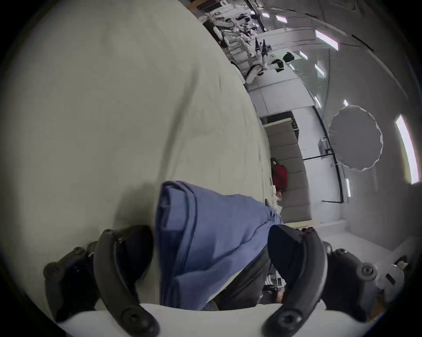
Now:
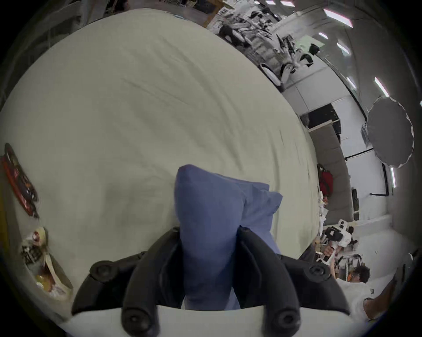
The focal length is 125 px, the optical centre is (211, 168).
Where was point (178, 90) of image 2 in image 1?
out of view
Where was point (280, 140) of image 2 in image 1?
[213, 78]
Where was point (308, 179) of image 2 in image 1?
[258, 159]
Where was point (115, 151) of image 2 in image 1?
out of view
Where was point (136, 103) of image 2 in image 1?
out of view
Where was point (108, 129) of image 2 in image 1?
out of view
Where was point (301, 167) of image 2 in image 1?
[248, 136]
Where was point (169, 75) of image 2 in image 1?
out of view
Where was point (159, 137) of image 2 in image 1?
out of view
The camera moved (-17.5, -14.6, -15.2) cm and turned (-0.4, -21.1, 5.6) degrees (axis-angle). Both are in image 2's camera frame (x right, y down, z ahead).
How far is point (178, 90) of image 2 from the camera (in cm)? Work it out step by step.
Match in image 1: out of view, so can't triangulate
Depth ≈ 19.5 cm
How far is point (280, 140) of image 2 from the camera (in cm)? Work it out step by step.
Match in image 1: (213, 78)
Lens distortion: too large to triangulate
Depth ≈ 41.5 cm
